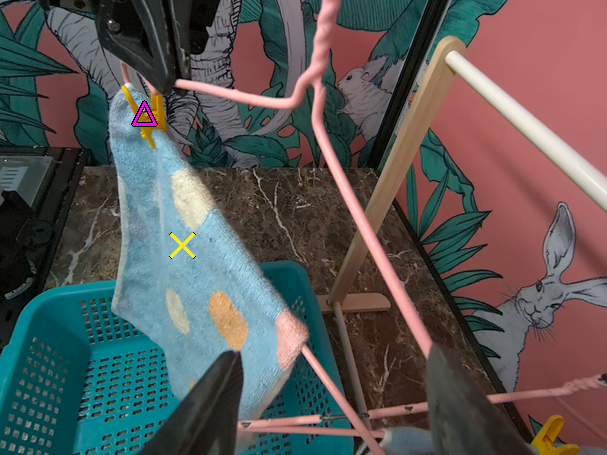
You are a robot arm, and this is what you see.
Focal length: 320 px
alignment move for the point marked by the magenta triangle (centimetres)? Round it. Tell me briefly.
Approximately 14 cm left and 2 cm up.

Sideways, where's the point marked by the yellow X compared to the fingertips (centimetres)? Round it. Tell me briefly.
Should be 11 cm left.

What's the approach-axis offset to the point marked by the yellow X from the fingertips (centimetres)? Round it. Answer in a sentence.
I'd say 13 cm.

